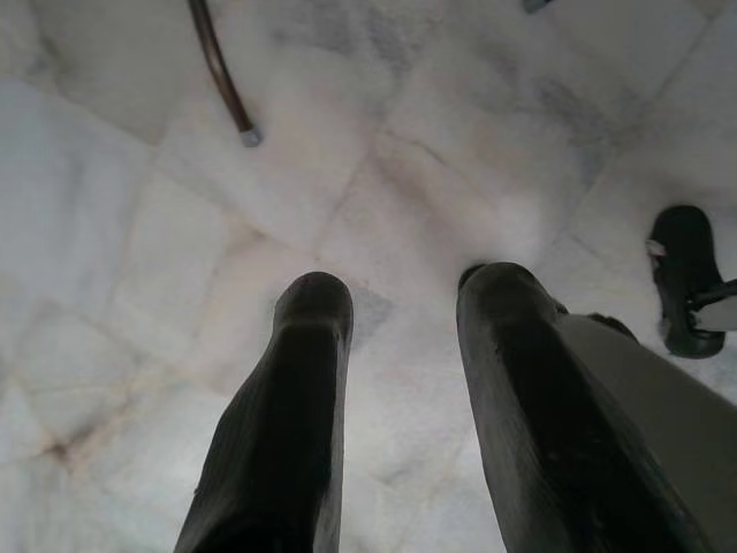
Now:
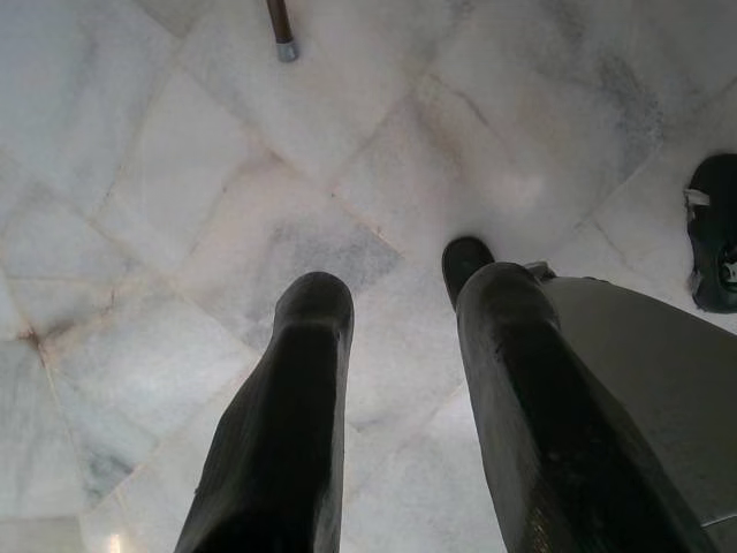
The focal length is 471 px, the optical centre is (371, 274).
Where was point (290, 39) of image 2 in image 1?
[251, 127]
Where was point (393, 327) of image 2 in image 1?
[399, 374]
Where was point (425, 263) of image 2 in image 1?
[417, 305]
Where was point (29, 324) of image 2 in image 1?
[52, 436]
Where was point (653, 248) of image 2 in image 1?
[633, 248]
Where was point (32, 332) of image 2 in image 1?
[56, 443]
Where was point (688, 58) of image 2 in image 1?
[618, 69]
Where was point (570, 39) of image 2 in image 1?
[506, 74]
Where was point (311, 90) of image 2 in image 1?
[279, 167]
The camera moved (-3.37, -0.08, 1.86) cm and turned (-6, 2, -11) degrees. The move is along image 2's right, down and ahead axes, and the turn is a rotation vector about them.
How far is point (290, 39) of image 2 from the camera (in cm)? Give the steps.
Same point in image 1: (251, 127)
Lens distortion: small
Corrected for the turn = (251, 127) rotated by (6, -2, 11) degrees = (265, 46)
Shift in x = 265 - 290 = -25 px
Pixels from centre = 265 - 371 = -106 px
Depth = (focal length * move right - pixels from centre * move ahead) / shift = (471 * (-3.37) - (-106) * 1.86) / (-25) = (-1587.27 - (-197.16)) / (-25) = -1390.11 / (-25) = 55.6 cm
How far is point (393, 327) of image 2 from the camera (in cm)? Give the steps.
Same point in image 1: (399, 374)
Lens distortion: small
Corrected for the turn = (399, 374) rotated by (6, -2, 11) degrees = (368, 325)
Shift in x = 368 - 393 = -25 px
Pixels from centre = 368 - 371 = -3 px
Depth = (focal length * move right - pixels from centre * move ahead) / shift = (471 * (-3.37) - (-3) * 1.86) / (-25) = (-1587.27 - (-5.58)) / (-25) = -1581.69 / (-25) = 63.3 cm
